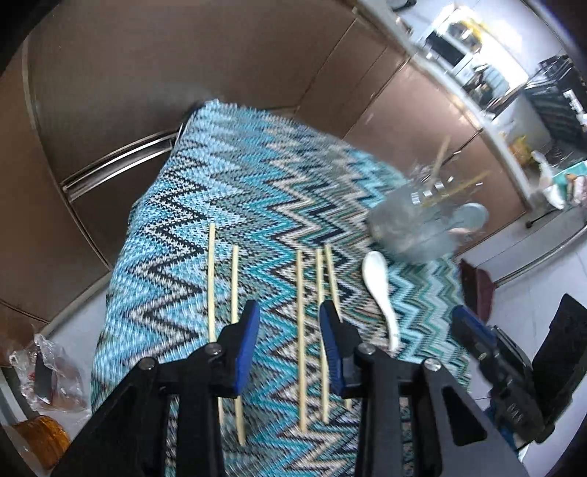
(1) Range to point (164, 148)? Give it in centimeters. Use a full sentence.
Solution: The camera sees point (164, 148) at a depth of 30.5cm.
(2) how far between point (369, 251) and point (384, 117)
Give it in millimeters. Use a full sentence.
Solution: The distance separating point (369, 251) and point (384, 117) is roughly 912mm.
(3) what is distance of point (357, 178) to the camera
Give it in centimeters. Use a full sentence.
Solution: Along the camera's viewing axis, point (357, 178) is 36.6cm out.
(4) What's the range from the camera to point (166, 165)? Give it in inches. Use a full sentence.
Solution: The z-distance from the camera to point (166, 165) is 9.1in.
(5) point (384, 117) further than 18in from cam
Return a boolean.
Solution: true
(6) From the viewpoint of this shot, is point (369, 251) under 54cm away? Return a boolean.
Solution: true
